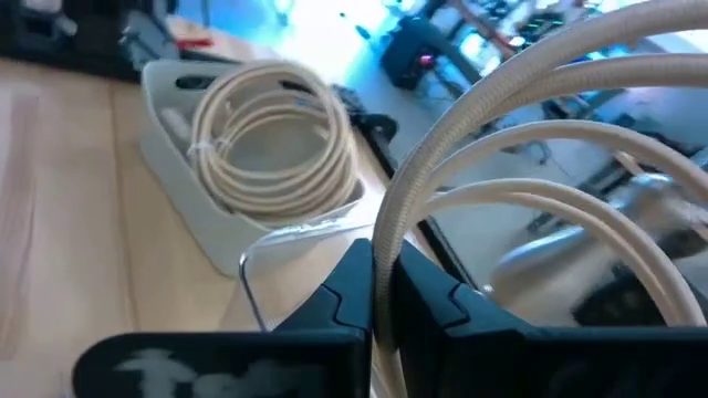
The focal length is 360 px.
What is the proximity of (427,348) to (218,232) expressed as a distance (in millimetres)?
232

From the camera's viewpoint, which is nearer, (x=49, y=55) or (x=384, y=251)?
(x=384, y=251)

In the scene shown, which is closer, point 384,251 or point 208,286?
point 384,251

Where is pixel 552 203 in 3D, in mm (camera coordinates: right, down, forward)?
(63, 2, 113)

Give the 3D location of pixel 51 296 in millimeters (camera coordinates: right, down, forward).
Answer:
(-190, 63, 226)

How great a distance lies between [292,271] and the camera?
1.098 feet

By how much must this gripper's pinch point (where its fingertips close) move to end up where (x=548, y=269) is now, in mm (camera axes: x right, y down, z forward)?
(120, 29, 129)

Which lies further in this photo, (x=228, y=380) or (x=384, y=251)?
(x=384, y=251)

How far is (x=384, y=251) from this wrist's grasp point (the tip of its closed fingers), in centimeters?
1.6

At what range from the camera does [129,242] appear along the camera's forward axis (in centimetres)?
27.4

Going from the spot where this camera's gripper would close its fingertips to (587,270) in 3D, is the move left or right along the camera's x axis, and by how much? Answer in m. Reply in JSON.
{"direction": "right", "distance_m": 0.132}

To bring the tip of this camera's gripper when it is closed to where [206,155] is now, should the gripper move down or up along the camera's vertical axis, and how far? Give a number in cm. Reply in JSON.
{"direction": "up", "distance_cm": 5.5}

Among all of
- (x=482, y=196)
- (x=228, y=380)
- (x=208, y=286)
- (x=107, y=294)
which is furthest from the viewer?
(x=208, y=286)

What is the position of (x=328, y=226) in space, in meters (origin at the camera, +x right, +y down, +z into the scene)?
(-0.017, 0.020, 0.263)

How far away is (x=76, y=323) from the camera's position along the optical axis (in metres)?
0.22

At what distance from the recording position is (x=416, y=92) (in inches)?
143.66

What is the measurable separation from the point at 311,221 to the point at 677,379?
23.3 centimetres

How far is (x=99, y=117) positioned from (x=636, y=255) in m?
0.40

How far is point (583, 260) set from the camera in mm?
218

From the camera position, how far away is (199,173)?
0.978ft

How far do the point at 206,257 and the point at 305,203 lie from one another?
0.306 feet

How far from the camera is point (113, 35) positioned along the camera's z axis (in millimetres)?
354

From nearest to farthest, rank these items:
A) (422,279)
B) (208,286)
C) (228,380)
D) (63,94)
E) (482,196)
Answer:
(228,380)
(422,279)
(482,196)
(208,286)
(63,94)

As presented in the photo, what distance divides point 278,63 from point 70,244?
0.22m

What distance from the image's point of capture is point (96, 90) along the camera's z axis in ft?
1.16

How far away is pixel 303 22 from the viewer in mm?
3289

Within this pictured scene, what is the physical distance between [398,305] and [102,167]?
31.1cm
